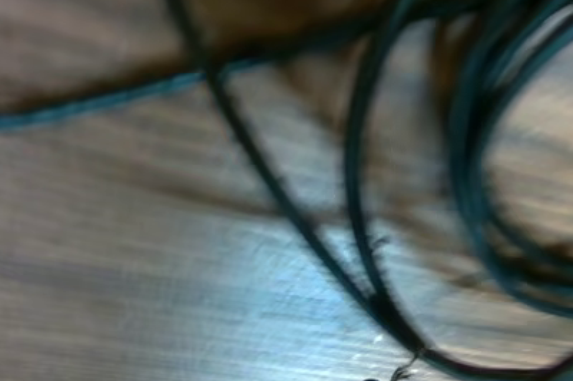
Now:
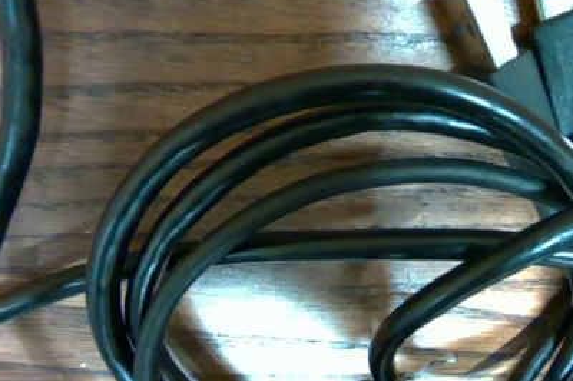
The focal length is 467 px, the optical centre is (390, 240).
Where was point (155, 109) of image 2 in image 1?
out of view
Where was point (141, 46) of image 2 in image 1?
out of view
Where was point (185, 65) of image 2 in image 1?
out of view
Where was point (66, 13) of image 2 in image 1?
out of view
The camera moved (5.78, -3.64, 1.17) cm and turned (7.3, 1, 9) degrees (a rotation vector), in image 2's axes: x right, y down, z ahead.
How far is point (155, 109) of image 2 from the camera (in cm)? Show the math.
In image 1: out of view, so can't triangulate
Depth by eye ≈ 7.8 cm
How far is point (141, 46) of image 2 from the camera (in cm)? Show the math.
In image 1: out of view, so can't triangulate
Depth by eye ≈ 7.3 cm
